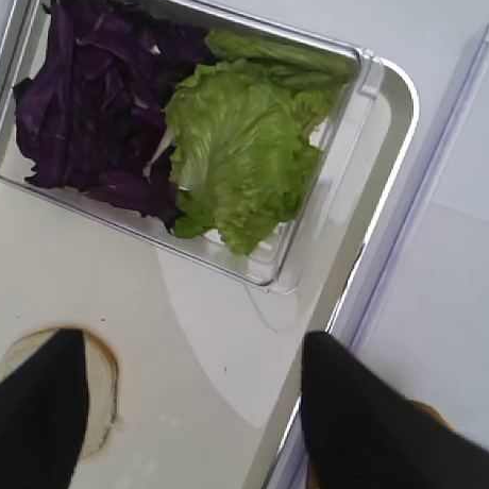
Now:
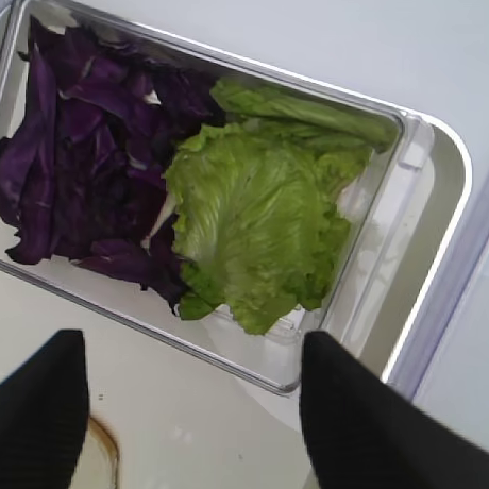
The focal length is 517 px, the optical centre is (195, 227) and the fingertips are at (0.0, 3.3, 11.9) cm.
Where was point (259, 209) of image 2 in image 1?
[244, 136]
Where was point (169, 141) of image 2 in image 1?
[168, 83]
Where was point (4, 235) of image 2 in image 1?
[23, 167]
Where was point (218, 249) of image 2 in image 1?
[209, 175]
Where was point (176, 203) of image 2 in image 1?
[174, 136]
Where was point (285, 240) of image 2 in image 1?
[265, 165]
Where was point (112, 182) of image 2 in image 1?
[119, 118]
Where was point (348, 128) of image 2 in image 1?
[317, 64]
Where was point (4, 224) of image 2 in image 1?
[23, 158]
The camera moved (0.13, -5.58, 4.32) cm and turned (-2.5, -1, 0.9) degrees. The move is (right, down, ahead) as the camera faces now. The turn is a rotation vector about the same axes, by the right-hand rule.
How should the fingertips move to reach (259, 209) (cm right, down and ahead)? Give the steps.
Same point in image 1: (244, 136)
Lens distortion: small
With the camera's turn undone = (244, 136) rotated by (2.5, 1, -0.9) degrees = (252, 112)
Parallax in y = 112 - 209 = -97 px
Pixels from centre = 112 - 227 = -115 px
Depth = (focal length * move down - pixels from centre * move ahead) / parallax = (517 * (-5.58) - (-115) * 4.32) / (-97) = (-2884.86 - (-496.8)) / (-97) = -2388.06 / (-97) = 24.6 cm
Right of the camera = (x - centre x) * depth / focal length = (259 - 195) * 24.6 / 517 = 3.0 cm
Down from the camera = (y - centre y) * depth / focal length = (209 - 227) * 24.6 / 517 = -0.9 cm
From the fingertips = (right, down, depth) - fingertips = (3.0, -0.9, 24.6) - (0.0, 3.3, 11.9) = (3.0, -4.2, 12.7) cm
If I closed now, would that point be between the fingertips? no
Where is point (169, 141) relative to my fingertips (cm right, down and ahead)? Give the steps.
Same point in image 1: (168, 83)
Lens distortion: small
With the camera's turn undone = (168, 83) rotated by (2.5, 1, -0.9) degrees = (174, 59)
Parallax in y = 59 - 141 = -82 px
Pixels from centre = 59 - 227 = -168 px
Depth = (focal length * move down - pixels from centre * move ahead) / parallax = (517 * (-5.58) - (-168) * 4.32) / (-82) = (-2884.86 - (-725.76)) / (-82) = -2159.1 / (-82) = 26.3 cm
Right of the camera = (x - centre x) * depth / focal length = (169 - 195) * 26.3 / 517 = -1.3 cm
Down from the camera = (y - centre y) * depth / focal length = (141 - 227) * 26.3 / 517 = -4.4 cm
From the fingertips = (right, down, depth) - fingertips = (-1.3, -4.4, 26.3) - (0.0, 3.3, 11.9) = (-1.3, -7.7, 14.4) cm
If I closed now, would that point be between the fingertips? no
